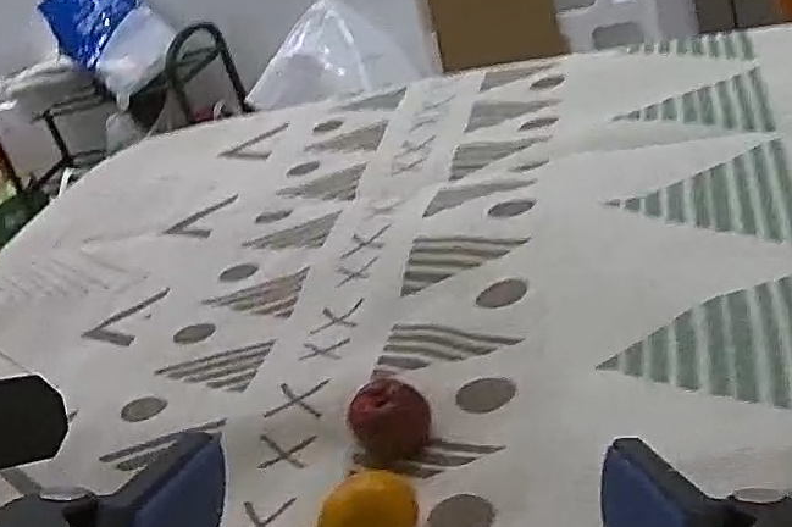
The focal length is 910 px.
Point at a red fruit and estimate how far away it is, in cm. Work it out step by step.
Pixel: (386, 416)
Edge pixels: (366, 383), (414, 453)
Span in the image = √((414 − 366)² + (453 − 383)²) = 85 px
Actual span ≈ 2.6 cm
Depth = focal length × actual span ÷ span in the image = 910 × 2.6 ÷ 85 = 27.8 cm
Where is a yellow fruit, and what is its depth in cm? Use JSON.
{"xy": [366, 521], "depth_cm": 23.1}
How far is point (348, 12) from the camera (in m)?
1.726
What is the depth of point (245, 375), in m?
0.321
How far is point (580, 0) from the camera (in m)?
1.673
